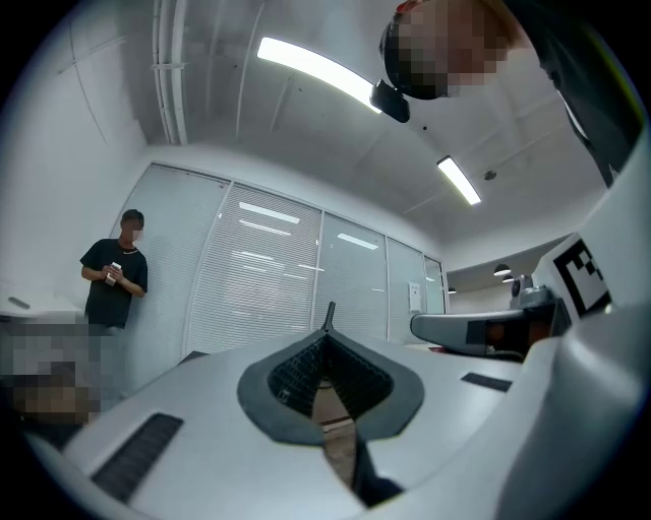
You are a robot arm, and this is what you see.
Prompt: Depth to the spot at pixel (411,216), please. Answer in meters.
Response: Around 2.895 meters.

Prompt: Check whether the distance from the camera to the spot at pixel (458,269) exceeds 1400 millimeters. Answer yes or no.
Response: Yes

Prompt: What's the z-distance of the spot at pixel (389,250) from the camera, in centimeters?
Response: The depth is 223.8 centimeters.

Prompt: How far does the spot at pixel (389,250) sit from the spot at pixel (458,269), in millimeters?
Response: Best guess: 2197 millimeters.

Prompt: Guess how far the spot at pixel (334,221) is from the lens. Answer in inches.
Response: Depth: 74.3 inches.

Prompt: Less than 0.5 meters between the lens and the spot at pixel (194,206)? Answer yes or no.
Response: No

